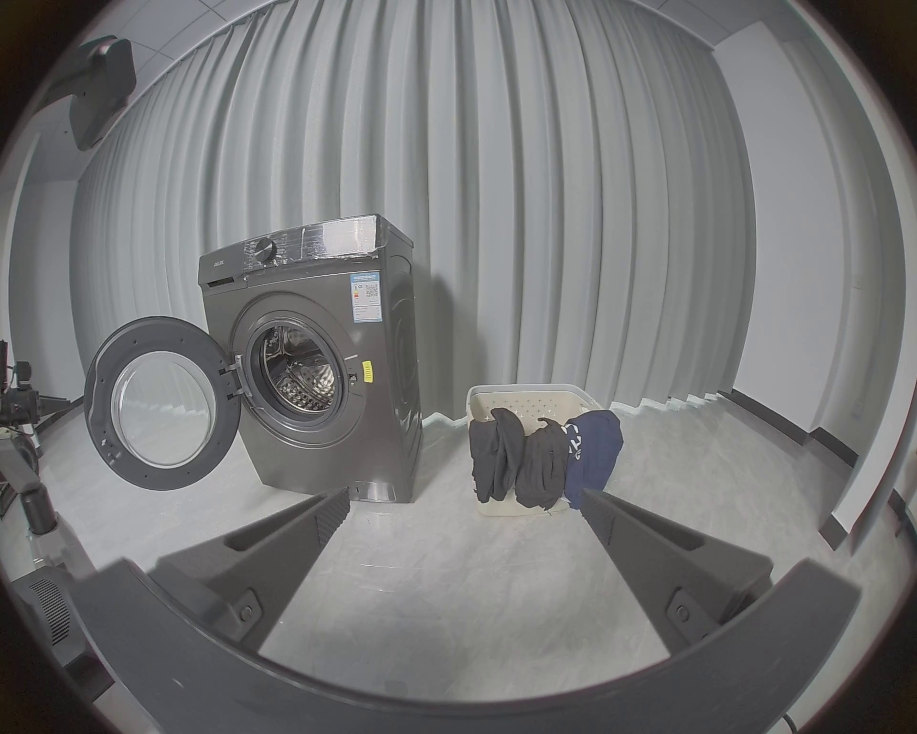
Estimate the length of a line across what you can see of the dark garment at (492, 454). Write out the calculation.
Actual size ≈ 12.0 cm
Edges: (471, 457), (522, 451)
Size in pixels = √((522 - 471)² + (457 - 451)²) = 51 px
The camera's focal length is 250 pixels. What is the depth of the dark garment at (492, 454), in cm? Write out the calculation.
Depth = focal length × actual size / size in pixels = 250 × 12.0 / 51 = 58.8 cm
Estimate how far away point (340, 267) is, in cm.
50.2
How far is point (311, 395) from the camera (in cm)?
84.2
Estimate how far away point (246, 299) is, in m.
0.520
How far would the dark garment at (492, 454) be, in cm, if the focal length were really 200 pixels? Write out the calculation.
Depth = focal length × actual size / size in pixels = 200 × 12.0 / 51 = 47.1 cm
